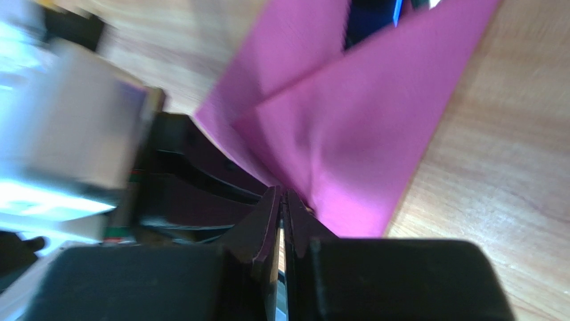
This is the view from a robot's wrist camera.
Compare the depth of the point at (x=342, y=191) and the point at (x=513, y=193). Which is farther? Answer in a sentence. I think the point at (x=342, y=191).
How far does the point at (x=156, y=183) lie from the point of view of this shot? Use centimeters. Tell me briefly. Roughly 12.3 centimetres.
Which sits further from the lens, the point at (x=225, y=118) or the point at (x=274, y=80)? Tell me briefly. Probably the point at (x=225, y=118).
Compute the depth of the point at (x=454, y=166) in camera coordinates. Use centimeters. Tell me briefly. Roughly 11.7 centimetres from the viewpoint.
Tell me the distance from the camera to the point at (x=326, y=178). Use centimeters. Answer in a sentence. The point at (x=326, y=178) sits about 17.2 centimetres away.
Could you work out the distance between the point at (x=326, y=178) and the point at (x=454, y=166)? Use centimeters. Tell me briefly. Approximately 7.1 centimetres.
